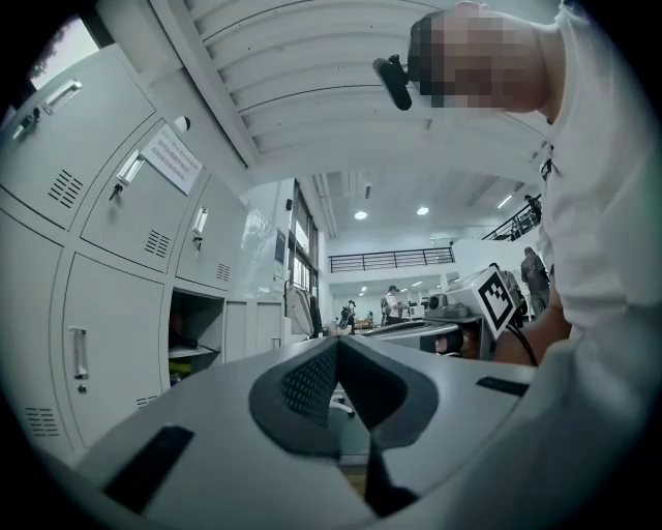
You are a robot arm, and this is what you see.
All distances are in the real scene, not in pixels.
point (401,249) distance from point (247,262): 6.42 metres
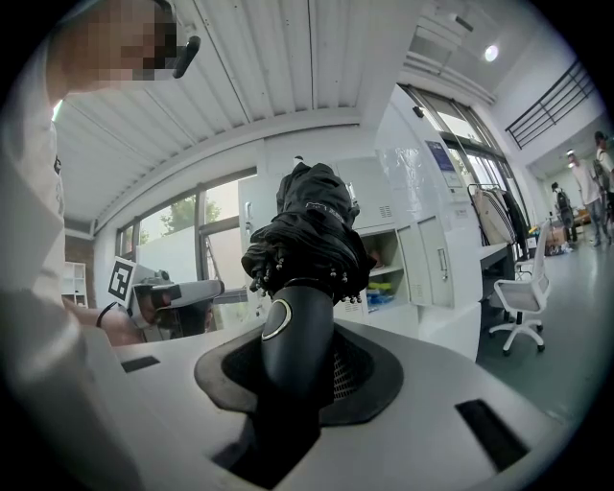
point (197,132) distance from point (365,158): 1.83 metres
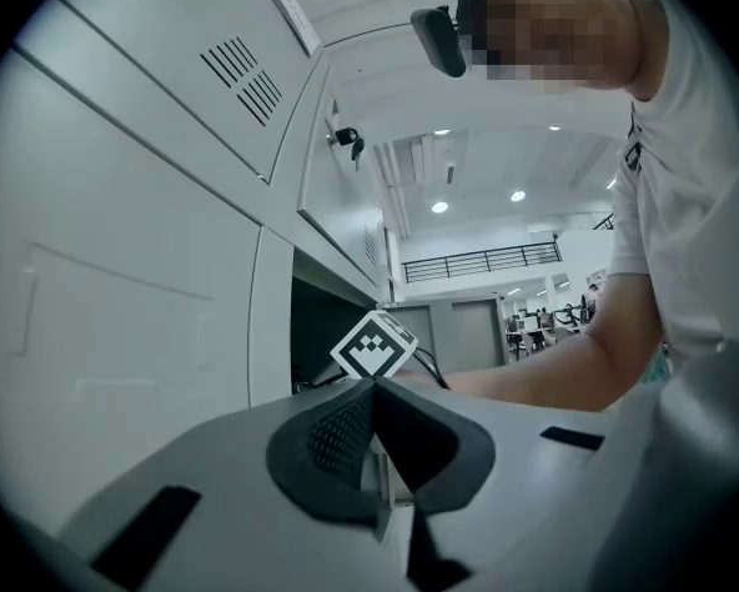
point (240,359) distance from point (301,314): 0.38 metres
